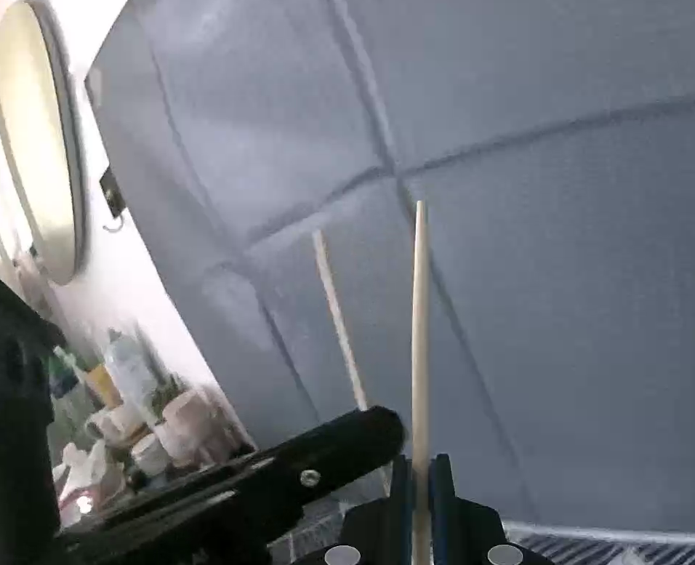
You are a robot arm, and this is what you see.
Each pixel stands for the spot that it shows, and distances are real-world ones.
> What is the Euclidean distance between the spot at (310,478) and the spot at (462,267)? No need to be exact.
around 0.18 metres
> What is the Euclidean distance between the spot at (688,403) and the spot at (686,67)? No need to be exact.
around 0.19 metres
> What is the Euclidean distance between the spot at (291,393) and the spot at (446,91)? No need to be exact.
around 0.33 metres
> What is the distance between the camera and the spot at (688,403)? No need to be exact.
around 0.20 metres
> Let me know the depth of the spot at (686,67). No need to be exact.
around 0.14 metres
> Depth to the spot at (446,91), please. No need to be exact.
around 0.22 metres
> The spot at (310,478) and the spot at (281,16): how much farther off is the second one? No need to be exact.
around 0.15 metres
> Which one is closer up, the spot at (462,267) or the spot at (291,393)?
the spot at (462,267)
